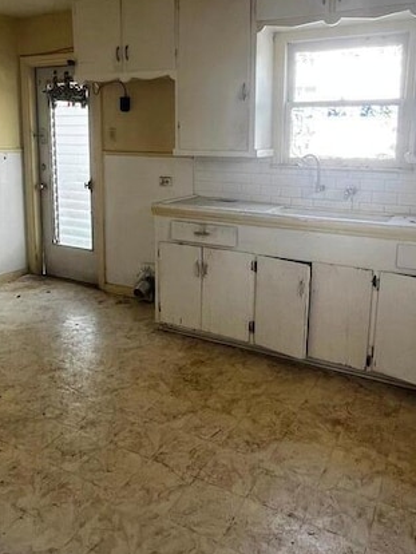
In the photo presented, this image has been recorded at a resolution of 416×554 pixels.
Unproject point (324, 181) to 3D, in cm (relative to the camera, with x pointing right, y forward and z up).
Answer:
(78, 302, 66)

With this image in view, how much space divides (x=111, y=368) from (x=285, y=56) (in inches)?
90.0

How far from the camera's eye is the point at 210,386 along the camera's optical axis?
2719 mm

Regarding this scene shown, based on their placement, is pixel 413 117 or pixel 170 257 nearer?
pixel 413 117

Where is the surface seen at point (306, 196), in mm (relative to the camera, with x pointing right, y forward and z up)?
(683, 3111, 574)

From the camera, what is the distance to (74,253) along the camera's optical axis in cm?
446

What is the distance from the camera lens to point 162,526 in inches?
71.0

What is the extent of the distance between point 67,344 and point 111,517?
1.58 metres

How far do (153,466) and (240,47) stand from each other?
240cm

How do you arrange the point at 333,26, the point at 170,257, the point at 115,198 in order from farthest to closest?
the point at 115,198, the point at 170,257, the point at 333,26

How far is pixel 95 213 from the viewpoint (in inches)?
163

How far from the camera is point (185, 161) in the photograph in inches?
141

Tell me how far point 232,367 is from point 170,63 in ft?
6.79

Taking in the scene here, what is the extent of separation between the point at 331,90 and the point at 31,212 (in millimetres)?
3095

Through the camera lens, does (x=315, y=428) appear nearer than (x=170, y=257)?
Yes

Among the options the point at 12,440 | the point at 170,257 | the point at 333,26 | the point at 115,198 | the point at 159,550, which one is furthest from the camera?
the point at 115,198

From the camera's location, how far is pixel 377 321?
256cm

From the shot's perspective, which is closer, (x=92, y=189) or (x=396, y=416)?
(x=396, y=416)

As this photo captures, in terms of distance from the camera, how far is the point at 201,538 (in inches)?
69.1

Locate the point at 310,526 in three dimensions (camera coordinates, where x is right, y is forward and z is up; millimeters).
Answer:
(374, 1804, -870)

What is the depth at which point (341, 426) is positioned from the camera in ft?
7.75

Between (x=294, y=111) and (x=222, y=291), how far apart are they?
1306 millimetres

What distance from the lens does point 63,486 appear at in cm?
200
